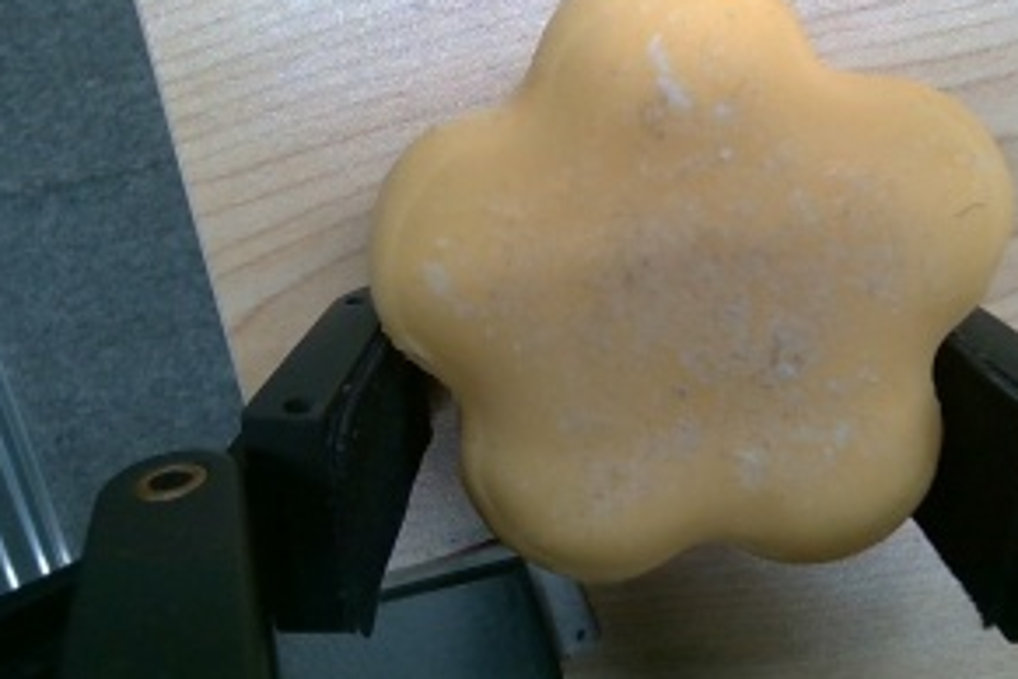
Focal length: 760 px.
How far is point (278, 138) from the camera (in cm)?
10.0
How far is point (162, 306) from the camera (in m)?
0.761
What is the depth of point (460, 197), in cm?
6.3
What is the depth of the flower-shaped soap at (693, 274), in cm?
6.5
